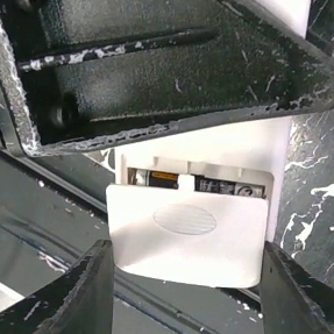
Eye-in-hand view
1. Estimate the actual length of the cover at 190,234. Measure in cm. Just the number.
4.7
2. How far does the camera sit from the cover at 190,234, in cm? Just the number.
13.7
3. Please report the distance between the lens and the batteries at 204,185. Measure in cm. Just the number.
13.5
